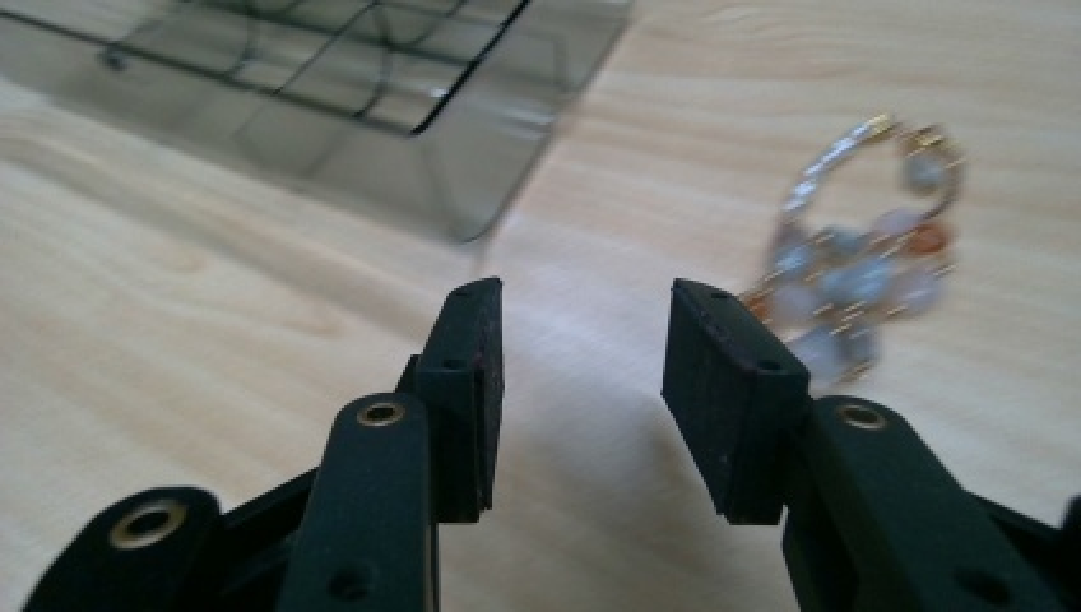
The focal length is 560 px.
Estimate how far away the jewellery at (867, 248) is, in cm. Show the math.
Actual size ≈ 4.4 cm
Opposite edges: (799, 182), (929, 308)
Size in pixels = √((929 - 799)² + (308 - 182)²) = 181 px
Distance from the camera = focal length · actual size / size in pixels = 560 · 4.4 / 181 = 13.6 cm
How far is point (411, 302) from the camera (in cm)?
13.8
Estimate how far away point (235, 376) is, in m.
0.132
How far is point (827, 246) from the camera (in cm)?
13.5
